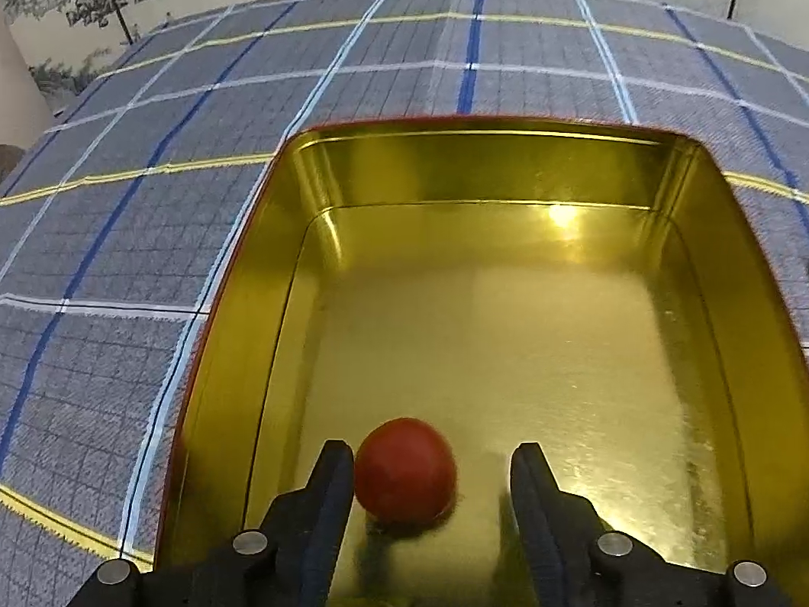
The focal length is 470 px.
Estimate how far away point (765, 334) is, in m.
0.128
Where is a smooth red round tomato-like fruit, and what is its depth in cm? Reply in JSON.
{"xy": [405, 472], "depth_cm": 12.4}
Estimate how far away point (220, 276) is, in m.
0.204
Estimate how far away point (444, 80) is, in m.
0.283
